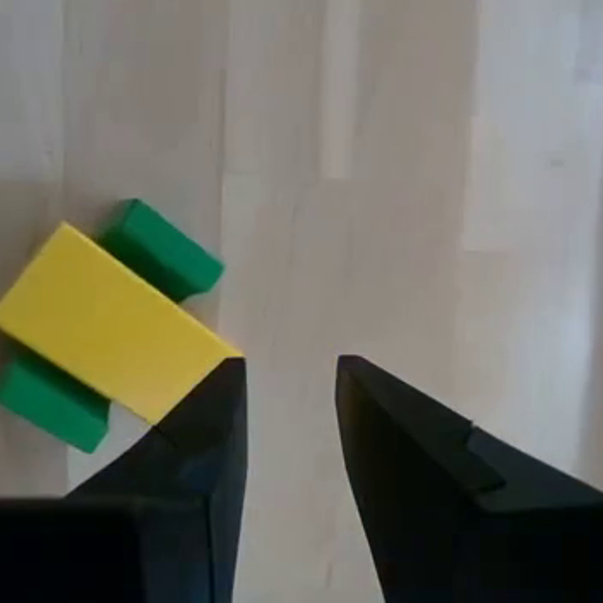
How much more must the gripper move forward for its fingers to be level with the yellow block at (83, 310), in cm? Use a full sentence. Ignoring sideways offset, the yellow block at (83, 310) is ahead of the fingertips along the tool axis by 3.0 centimeters.
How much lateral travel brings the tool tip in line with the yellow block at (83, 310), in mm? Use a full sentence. Relative to the jaws, the side-to-side position of the yellow block at (83, 310) is 46 millimeters to the left.
